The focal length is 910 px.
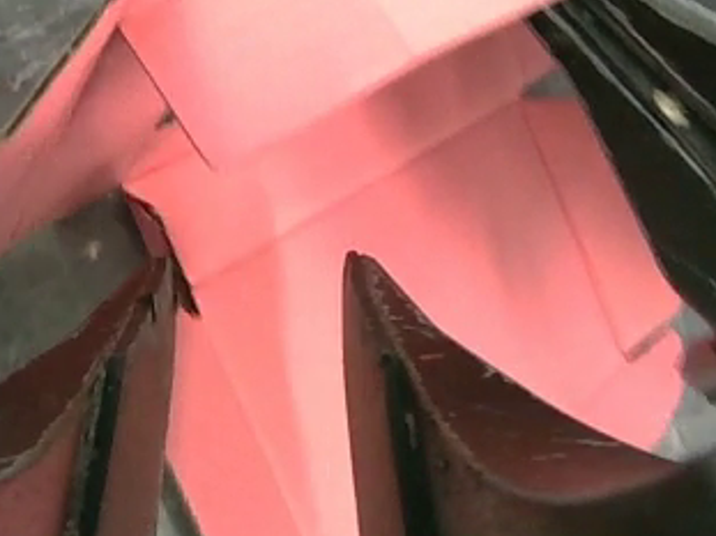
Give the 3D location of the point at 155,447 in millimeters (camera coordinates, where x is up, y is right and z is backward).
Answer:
(-25, -29, -130)

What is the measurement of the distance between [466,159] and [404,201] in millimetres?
24

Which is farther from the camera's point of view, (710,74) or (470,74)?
(470,74)

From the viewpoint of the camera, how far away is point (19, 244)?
15.5 centimetres

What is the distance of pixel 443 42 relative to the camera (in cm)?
10.9

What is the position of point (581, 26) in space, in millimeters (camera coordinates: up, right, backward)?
(34, 32, -128)

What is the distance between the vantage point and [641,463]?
7.7 cm

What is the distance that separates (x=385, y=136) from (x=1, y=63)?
90 mm

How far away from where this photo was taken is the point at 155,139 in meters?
0.159

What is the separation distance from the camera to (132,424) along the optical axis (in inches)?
4.34

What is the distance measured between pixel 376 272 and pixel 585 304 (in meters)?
0.120

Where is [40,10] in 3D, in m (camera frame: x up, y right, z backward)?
(0.048, -0.059, -0.159)

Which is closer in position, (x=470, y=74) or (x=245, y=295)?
(x=245, y=295)

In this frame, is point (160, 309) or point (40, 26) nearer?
point (160, 309)

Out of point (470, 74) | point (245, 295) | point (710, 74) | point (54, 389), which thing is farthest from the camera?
point (470, 74)

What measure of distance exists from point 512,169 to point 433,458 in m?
0.164

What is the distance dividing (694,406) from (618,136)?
0.577 feet

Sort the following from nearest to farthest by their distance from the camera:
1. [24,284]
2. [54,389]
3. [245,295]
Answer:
[54,389]
[24,284]
[245,295]

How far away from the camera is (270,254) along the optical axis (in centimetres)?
18.9

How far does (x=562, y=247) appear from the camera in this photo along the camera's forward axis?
24.7cm

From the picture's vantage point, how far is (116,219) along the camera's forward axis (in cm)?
16.8

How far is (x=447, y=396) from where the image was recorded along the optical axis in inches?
3.72

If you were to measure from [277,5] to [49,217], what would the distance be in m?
0.071
